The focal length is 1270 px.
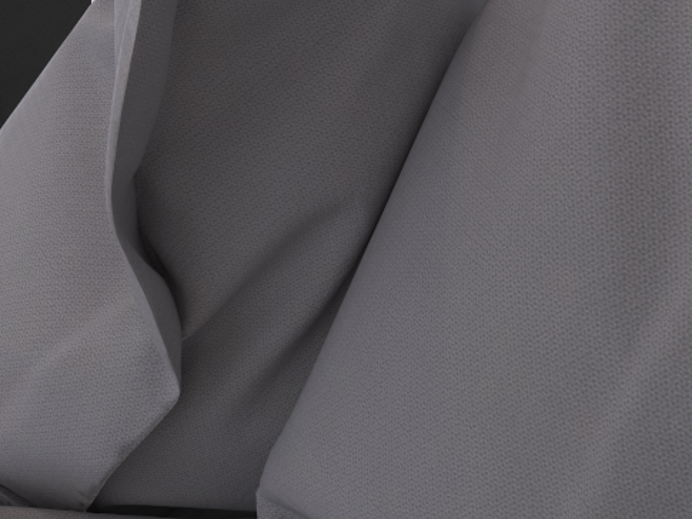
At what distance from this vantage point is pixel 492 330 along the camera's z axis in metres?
0.52

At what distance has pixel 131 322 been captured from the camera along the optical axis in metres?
0.65

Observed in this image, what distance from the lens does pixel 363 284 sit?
23.9 inches

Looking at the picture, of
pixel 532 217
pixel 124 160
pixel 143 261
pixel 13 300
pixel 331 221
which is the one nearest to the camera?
pixel 532 217

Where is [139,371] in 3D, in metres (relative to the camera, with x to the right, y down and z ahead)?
(-0.10, 0.06, 0.63)

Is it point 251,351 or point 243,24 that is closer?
point 243,24

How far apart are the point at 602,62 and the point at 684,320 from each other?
108 millimetres

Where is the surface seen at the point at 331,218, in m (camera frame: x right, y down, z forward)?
(-0.01, -0.02, 0.63)

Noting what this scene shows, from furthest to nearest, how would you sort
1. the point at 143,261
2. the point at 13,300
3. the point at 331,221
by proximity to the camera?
the point at 13,300, the point at 331,221, the point at 143,261

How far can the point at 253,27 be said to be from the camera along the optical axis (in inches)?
23.4

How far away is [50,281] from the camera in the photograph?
672 millimetres

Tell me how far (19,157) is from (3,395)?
14cm

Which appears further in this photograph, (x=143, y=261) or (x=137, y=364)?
(x=137, y=364)

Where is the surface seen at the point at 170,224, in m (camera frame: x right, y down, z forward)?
(-0.09, -0.02, 0.62)

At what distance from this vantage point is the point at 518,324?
0.51 metres

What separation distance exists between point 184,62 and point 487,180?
0.16m

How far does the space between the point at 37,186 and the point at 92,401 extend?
13cm

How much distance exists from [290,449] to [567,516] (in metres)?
0.17

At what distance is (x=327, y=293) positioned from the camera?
646 mm

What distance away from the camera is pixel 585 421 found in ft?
1.62

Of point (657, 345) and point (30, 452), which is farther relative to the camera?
point (30, 452)

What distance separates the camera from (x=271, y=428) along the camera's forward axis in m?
0.68

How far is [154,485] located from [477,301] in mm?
245
